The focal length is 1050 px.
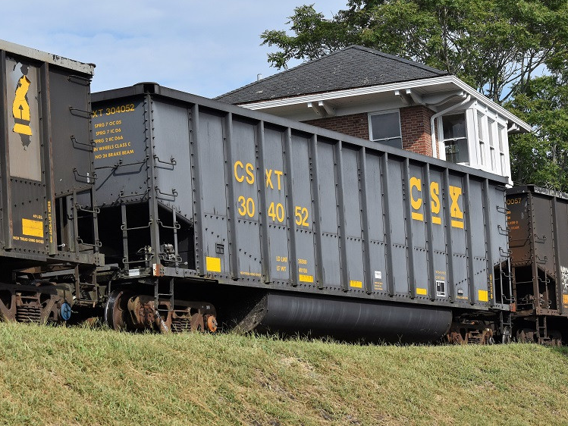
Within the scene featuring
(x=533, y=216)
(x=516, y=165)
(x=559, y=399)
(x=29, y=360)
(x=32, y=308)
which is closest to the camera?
(x=29, y=360)

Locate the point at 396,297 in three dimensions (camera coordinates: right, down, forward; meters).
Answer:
(2.12, 1.59, 19.62)

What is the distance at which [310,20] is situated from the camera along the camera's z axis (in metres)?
44.8

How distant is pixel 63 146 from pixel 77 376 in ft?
14.5

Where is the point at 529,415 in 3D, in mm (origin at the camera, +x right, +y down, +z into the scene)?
(3526, 2901, 14995)

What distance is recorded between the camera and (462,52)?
41108 mm

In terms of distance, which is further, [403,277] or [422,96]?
[422,96]

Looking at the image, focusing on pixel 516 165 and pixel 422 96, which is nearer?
pixel 422 96

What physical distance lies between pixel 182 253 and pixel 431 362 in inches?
165

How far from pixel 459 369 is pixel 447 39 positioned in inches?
1060

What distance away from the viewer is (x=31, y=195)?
13.4 meters

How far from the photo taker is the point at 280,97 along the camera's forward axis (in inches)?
1137

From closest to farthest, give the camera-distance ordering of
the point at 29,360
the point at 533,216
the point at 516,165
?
the point at 29,360
the point at 533,216
the point at 516,165

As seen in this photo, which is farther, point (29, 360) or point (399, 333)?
point (399, 333)

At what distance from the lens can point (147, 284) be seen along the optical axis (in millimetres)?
15196

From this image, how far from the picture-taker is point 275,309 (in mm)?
16867

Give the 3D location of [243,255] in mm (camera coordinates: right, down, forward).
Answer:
(-647, 665, 16530)

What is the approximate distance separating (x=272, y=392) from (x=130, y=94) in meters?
5.35

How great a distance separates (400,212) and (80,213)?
720 centimetres

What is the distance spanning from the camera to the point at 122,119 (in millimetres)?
15602

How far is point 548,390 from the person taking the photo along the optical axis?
16.7 m

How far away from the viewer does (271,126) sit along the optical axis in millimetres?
17603

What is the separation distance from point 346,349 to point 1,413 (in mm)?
6899
